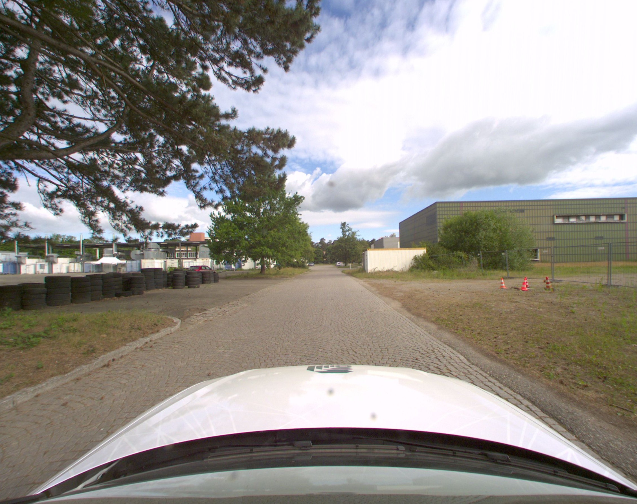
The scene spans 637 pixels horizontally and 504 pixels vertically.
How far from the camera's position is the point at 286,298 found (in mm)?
11868

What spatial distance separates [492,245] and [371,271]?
12.3 metres

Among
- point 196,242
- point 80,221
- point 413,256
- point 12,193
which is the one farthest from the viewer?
point 196,242

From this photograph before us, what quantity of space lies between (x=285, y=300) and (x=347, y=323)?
505 cm

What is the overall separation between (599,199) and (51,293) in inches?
2460

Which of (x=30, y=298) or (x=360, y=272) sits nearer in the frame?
(x=30, y=298)

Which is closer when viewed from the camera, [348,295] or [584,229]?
[348,295]

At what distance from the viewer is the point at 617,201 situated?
41135mm

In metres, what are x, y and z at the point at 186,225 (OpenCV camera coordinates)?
(-5.72, -1.11, 12.12)

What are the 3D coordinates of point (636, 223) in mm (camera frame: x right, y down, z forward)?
(48863, -4353, 40858)

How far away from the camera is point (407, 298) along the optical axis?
10.6 metres

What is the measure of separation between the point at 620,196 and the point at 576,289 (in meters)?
48.1

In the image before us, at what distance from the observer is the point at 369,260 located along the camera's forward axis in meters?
28.4

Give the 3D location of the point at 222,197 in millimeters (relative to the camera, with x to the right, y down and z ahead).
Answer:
(-3456, -1919, 10073)

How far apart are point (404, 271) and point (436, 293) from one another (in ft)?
49.5

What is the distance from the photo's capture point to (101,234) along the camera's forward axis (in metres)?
8.77

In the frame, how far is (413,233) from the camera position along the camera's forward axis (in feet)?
179

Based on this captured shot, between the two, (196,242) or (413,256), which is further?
(196,242)

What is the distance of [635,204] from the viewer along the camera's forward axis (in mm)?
41024

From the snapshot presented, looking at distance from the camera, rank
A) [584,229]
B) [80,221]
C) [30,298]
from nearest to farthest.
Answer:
1. [80,221]
2. [30,298]
3. [584,229]

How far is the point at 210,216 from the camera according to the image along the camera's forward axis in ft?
97.5

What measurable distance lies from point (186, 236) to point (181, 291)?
5714mm

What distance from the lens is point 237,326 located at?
6824 mm
